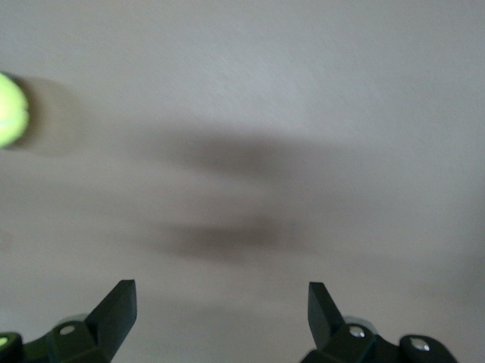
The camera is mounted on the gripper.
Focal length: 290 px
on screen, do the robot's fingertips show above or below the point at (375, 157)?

below

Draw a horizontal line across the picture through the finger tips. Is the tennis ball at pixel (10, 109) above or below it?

above

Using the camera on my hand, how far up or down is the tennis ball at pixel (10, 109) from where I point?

up 0.110 metres

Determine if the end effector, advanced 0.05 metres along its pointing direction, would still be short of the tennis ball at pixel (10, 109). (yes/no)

yes

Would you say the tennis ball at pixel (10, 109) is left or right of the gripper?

left

